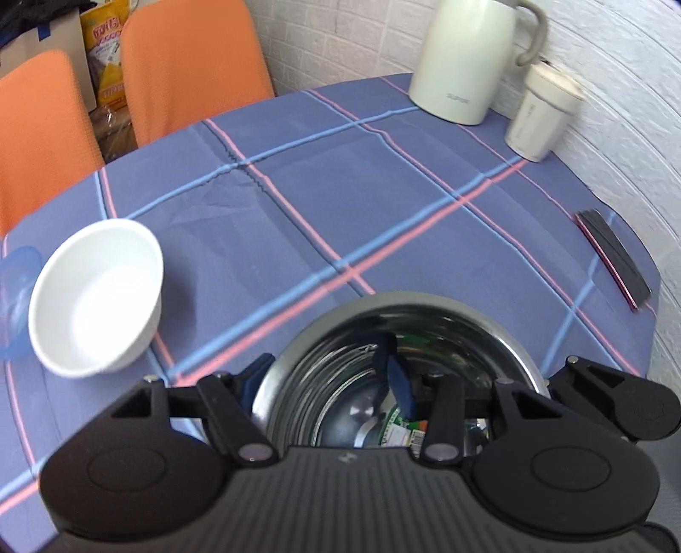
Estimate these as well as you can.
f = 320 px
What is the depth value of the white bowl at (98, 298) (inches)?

7.3 in

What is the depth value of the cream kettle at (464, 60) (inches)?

13.2 in

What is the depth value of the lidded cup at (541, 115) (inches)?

13.3 in

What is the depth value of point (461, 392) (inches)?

3.4 in

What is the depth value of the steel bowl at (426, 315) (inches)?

5.5 in

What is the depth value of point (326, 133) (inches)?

13.5 in

